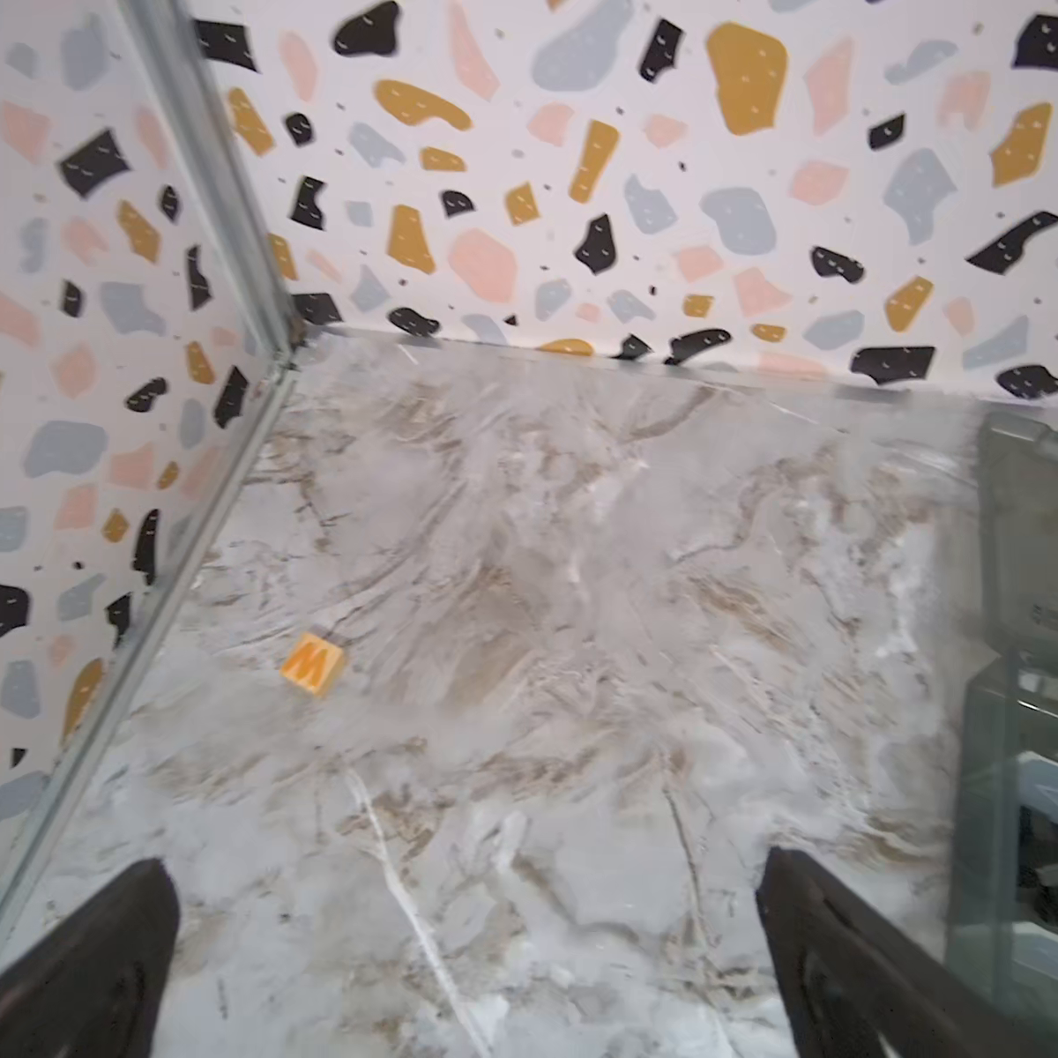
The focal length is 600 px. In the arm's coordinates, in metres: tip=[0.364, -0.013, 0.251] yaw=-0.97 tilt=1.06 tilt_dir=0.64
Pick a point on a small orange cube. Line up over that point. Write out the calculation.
Small orange cube: at (313, 663)
Where the gripper would land: (499, 959)
Error right in the picture ≈ -0.110 m
Error up in the picture ≈ 0.144 m
Picture right, in the arm's axes = (cos(yaw), sin(yaw)) = (cos(-0.97), sin(-0.97)) = (0.565, -0.825)
Picture up, in the arm's axes = (-sin(yaw), cos(yaw)) = (0.825, 0.565)
Move = error right * picture right + error up * picture up = -0.110 * (0.565, -0.825) + 0.144 * (0.825, 0.565) = (0.057, 0.172) m
Target = tip + move = (0.364, -0.013) + (0.057, 0.172) = (0.421, 0.159) m
Length of the move = sqrt(0.057^2 + 0.172^2) = 0.181 m
Lined up already (within 0.02 m)? 0.181 >= 0.02, so no
